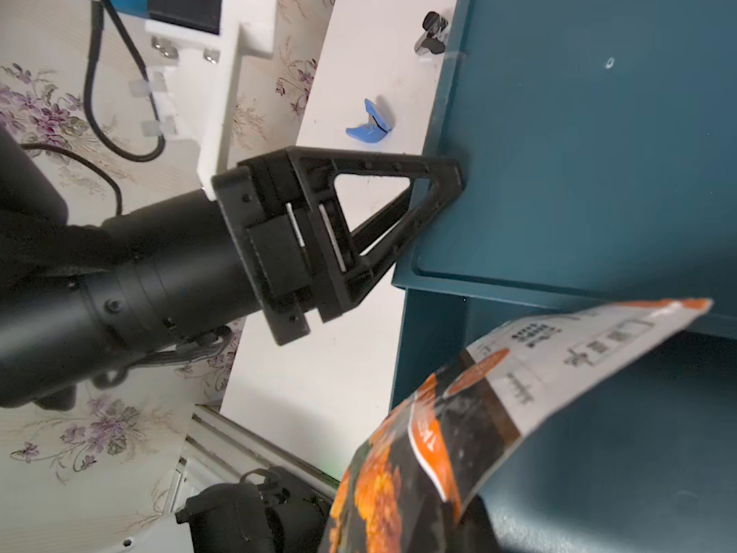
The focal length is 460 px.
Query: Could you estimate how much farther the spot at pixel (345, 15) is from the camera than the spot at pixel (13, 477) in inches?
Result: 4.5
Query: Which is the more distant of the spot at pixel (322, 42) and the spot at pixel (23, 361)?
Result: spot at pixel (322, 42)
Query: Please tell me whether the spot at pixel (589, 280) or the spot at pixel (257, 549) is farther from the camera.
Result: spot at pixel (257, 549)
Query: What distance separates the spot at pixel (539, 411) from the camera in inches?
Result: 3.2
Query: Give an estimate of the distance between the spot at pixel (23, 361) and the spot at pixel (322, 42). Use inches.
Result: 29.7
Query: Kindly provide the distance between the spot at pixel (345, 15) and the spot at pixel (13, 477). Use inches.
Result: 28.2
